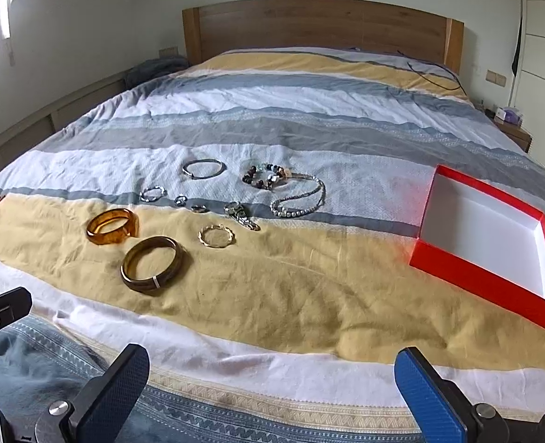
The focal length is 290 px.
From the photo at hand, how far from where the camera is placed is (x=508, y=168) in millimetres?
497

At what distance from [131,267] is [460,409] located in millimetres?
316

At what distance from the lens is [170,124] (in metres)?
0.700

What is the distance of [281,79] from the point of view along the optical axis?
3.613 feet

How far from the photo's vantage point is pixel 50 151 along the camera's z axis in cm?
65.5

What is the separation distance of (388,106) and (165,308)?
33.69 inches

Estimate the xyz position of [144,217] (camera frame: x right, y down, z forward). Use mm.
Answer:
(-172, -9, 366)

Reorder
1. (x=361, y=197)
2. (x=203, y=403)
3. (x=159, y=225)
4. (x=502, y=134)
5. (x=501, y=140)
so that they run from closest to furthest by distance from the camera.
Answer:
1. (x=203, y=403)
2. (x=159, y=225)
3. (x=361, y=197)
4. (x=501, y=140)
5. (x=502, y=134)

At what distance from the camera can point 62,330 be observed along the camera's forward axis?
0.704 ft

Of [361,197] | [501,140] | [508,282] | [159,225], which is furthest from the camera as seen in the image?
[501,140]

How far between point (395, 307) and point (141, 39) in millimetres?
2413

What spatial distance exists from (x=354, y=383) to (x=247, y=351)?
0.090 m

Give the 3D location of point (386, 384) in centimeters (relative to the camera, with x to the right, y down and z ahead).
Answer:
(8.7, 11.8, 17.8)

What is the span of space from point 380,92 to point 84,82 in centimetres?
170.9

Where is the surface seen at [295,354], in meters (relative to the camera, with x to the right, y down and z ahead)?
(0.019, 0.106, 0.214)

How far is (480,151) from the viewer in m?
0.553

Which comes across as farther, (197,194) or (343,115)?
(343,115)

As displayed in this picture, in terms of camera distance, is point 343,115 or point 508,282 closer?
point 508,282

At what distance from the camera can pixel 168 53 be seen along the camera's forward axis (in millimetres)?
1851

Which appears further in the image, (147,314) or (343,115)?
(343,115)

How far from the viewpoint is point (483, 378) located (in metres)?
0.172

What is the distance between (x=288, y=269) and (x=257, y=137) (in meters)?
0.355

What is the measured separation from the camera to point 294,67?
131.2 centimetres
